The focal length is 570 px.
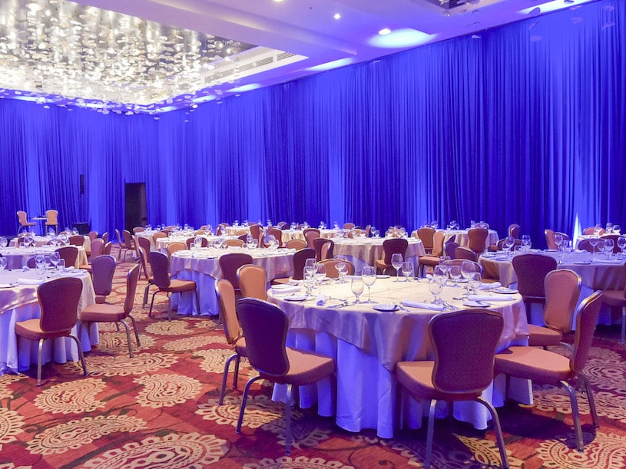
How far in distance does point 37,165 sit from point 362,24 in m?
12.1

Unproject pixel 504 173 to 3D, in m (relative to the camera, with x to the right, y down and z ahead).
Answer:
(4.03, -1.31, 13.09)

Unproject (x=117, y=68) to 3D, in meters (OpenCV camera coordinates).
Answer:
(-4.06, -3.45, 11.43)

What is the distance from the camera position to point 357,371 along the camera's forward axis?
3693 mm

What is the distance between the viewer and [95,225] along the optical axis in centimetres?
1992

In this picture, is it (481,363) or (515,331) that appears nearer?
(481,363)

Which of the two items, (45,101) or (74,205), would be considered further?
(74,205)

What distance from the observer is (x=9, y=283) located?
15.9ft

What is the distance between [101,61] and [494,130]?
868 centimetres

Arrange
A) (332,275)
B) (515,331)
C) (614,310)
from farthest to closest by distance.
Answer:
1. (614,310)
2. (332,275)
3. (515,331)

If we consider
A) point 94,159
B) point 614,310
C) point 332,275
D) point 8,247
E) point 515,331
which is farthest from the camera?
point 94,159

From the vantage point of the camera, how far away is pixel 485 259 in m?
7.08

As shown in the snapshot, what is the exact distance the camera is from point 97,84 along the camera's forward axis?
467 inches

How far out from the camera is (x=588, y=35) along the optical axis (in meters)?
12.0

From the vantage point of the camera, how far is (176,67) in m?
11.6

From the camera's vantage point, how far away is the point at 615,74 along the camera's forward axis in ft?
38.5

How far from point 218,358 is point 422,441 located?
7.83ft

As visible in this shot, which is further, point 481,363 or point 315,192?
point 315,192

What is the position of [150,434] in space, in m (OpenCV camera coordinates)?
(-1.07, 1.32, 3.65)

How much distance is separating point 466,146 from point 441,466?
11.1 m

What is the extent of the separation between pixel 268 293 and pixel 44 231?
15.6 meters

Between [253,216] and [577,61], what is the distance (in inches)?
385

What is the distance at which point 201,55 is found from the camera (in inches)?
554
